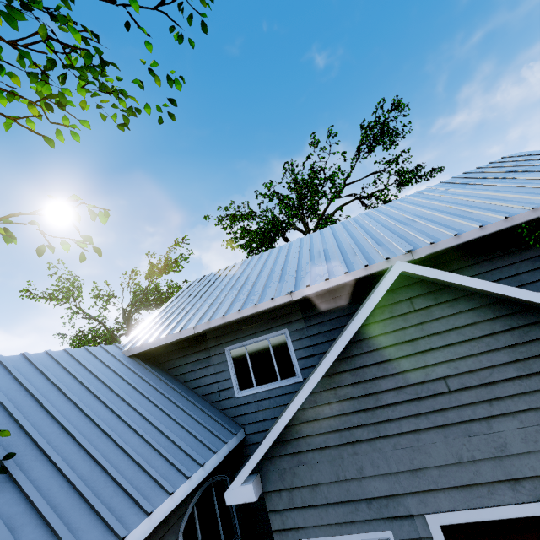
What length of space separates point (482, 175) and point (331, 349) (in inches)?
389

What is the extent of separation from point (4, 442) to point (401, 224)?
9998mm

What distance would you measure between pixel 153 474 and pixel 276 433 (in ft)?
8.51

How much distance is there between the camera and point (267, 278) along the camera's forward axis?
9109mm

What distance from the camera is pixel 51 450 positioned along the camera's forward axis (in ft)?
14.3

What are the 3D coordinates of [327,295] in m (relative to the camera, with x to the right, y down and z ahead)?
(1.56, 0.69, 7.27)

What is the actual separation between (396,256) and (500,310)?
9.40ft

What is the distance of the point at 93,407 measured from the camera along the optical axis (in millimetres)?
5715

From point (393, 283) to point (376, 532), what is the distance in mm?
3365

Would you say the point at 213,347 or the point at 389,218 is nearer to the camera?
the point at 213,347

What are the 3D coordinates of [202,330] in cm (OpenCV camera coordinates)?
(-192, 170, 762)

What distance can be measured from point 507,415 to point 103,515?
559cm

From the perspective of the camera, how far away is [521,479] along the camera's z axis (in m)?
3.24

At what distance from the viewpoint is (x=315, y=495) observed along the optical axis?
3904 millimetres

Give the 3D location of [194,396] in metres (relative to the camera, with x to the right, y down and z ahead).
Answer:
(-2.19, 3.66, 7.84)

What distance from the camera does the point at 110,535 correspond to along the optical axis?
366cm

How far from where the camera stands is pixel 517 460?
3.28 meters

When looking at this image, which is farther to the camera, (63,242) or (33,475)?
(33,475)

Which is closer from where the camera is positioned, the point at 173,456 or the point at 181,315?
the point at 173,456

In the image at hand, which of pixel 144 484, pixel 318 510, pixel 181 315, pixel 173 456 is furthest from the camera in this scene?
pixel 181 315

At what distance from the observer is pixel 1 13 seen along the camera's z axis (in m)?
2.24

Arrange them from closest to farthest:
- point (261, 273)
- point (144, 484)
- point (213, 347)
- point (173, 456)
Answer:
point (144, 484) < point (173, 456) < point (213, 347) < point (261, 273)

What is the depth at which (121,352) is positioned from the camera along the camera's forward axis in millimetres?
8375
